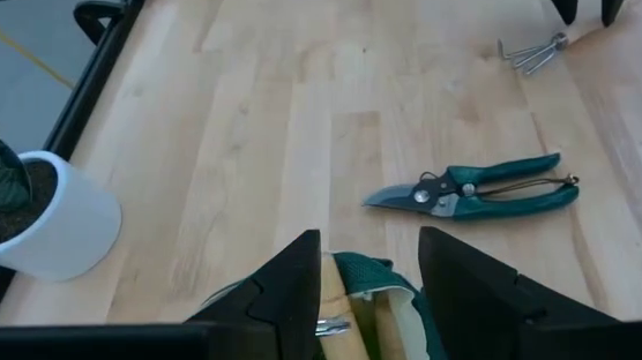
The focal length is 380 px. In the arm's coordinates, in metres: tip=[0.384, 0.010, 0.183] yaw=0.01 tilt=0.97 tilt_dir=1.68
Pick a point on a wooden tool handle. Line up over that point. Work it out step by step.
Wooden tool handle: at (345, 352)
Going straight down, the gripper lands at: (376, 292)
Offset right in the picture ≈ -0.014 m
Offset up in the picture ≈ -0.020 m
Picture right, in the arm's axes = (cos(yaw), sin(yaw)) = (cos(0.01), sin(0.01)) = (1.000, 0.010)
Picture up, in the arm's axes = (-sin(yaw), cos(yaw)) = (-0.010, 1.000)
Move = offset right · picture right + offset up · picture up = -0.014 · (1.000, 0.010) + (-0.020) · (-0.010, 1.000) = (-0.014, -0.020) m
New position = tip + move = (0.384, 0.010) + (-0.014, -0.020) = (0.370, -0.010) m
Distance to move = √((-0.014)² + (-0.020)²) = 0.024 m
Lined up before moving (within 0.02 m)? 0.024 ≥ 0.02, so no
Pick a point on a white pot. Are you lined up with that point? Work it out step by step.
White pot: at (66, 241)
Going straight down, the gripper lands at: (376, 292)
Offset right in the picture ≈ -0.254 m
Offset up in the picture ≈ 0.085 m
Picture right, in the arm's axes = (cos(yaw), sin(yaw)) = (cos(0.01), sin(0.01)) = (1.000, 0.010)
Picture up, in the arm's axes = (-sin(yaw), cos(yaw)) = (-0.010, 1.000)
Move = offset right · picture right + offset up · picture up = -0.254 · (1.000, 0.010) + 0.085 · (-0.010, 1.000) = (-0.255, 0.082) m
New position = tip + move = (0.384, 0.010) + (-0.255, 0.082) = (0.129, 0.092) m
Distance to move = √((-0.255)² + 0.082²) = 0.268 m
Lined up (within 0.02 m)? 0.268 ≥ 0.02, so no
